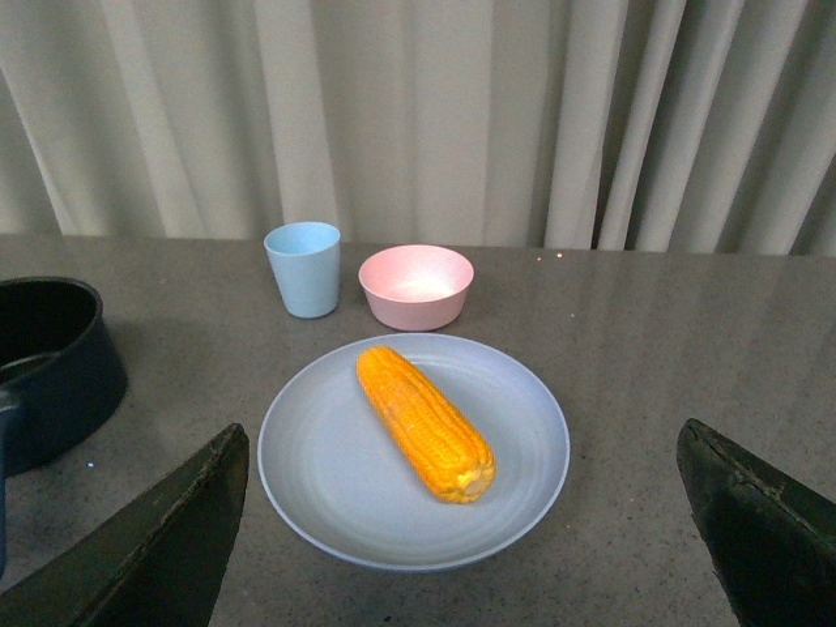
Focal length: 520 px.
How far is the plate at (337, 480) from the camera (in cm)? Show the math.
Physical size ≈ 21.9 cm
Edges: (257, 451), (568, 451)
Size in the image = 568 - 257 = 311 px
Depth = focal length × physical size / size in the image = 520 × 21.9 / 311 = 36.6 cm
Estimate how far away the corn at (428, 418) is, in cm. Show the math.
Physical size ≈ 4.7 cm
Edges: (397, 444), (448, 402)
Size in the image = √((448 - 397)² + (444 - 402)²) = 66 px
Depth = focal length × physical size / size in the image = 520 × 4.7 / 66 = 37.0 cm
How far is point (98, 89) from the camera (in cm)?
65.8
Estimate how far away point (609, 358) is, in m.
0.502
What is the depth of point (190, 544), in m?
0.078
